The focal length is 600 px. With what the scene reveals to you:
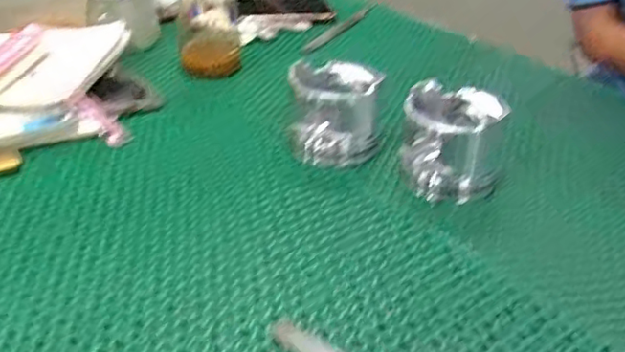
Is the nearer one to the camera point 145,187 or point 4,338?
point 4,338

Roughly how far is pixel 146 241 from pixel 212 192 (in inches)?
3.34

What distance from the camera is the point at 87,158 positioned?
1.911 ft

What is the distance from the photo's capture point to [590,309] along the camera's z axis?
1.428ft

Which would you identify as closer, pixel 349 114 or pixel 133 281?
pixel 133 281

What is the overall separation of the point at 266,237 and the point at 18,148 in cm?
27.0

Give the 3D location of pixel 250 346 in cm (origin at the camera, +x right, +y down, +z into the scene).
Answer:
(-4.1, 11.2, 39.3)

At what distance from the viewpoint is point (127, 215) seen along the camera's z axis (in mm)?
511

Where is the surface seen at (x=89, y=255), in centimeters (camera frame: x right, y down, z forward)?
(-17.3, 6.2, 46.7)

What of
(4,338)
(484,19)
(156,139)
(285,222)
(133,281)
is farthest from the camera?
(484,19)

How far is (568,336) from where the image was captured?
40.9 centimetres

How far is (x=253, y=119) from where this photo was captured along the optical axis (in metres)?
0.668

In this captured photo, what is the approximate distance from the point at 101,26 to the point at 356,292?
1.626 feet

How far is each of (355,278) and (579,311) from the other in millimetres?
162

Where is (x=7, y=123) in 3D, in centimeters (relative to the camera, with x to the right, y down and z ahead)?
(-29.6, -5.1, 58.4)

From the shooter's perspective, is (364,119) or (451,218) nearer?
(451,218)

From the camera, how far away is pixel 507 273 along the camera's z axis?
46.1 cm

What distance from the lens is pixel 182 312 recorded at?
0.417 metres

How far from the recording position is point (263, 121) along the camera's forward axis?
0.660 m

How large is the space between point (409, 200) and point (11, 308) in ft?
1.079

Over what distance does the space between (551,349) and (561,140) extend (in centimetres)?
29.6

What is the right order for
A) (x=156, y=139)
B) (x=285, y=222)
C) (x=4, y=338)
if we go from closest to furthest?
(x=4, y=338)
(x=285, y=222)
(x=156, y=139)

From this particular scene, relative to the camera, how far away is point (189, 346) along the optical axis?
39.3 cm
